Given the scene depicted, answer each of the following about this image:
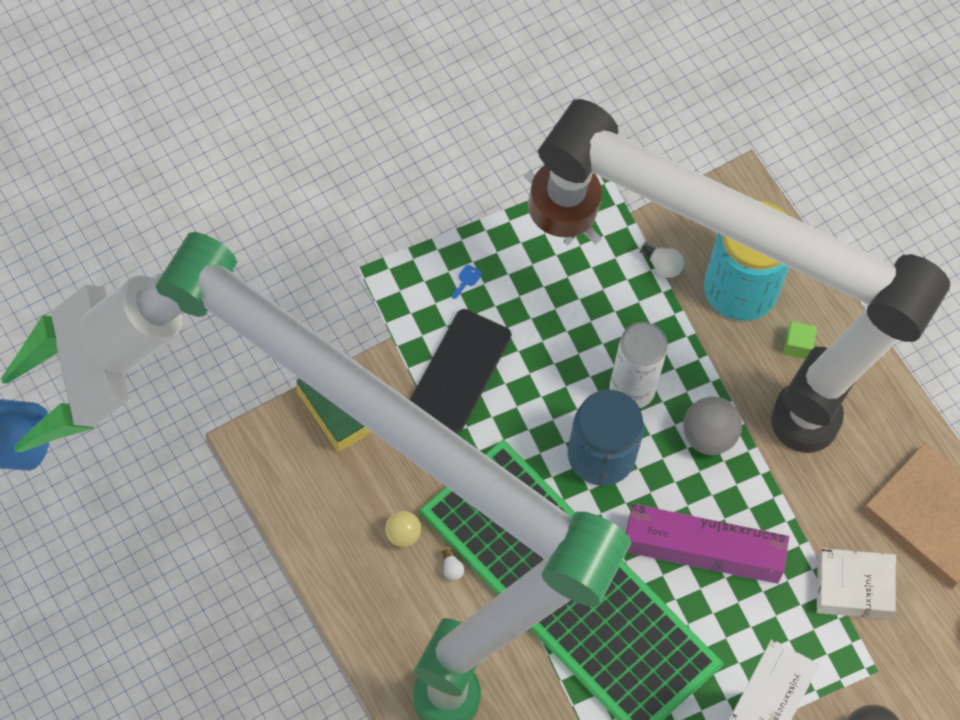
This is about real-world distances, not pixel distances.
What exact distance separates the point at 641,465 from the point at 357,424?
1.080ft

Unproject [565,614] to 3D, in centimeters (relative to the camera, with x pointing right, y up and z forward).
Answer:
(9.5, -28.2, 273.5)

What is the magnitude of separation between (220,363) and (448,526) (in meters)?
0.887

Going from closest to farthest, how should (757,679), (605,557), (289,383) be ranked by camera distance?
(605,557) → (757,679) → (289,383)

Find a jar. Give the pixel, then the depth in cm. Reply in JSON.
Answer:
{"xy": [605, 437], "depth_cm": 272.3}

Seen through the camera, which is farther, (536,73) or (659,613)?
(536,73)

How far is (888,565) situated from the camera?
2.762 metres

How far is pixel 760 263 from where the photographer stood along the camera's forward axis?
277.3cm

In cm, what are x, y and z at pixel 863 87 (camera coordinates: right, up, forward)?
(59.1, 42.0, 380.3)

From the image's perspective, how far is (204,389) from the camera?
11.654 ft

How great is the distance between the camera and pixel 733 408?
2.802m

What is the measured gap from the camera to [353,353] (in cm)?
358.5

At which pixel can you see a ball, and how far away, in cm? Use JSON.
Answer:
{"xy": [712, 425], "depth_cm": 278.3}

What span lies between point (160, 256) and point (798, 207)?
3.138 ft

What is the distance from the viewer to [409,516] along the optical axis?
275.4cm

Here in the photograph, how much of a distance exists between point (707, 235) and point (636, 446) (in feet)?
1.110

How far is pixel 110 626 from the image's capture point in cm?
340.4

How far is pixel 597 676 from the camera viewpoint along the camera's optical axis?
2.708 m

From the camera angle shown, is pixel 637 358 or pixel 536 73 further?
pixel 536 73
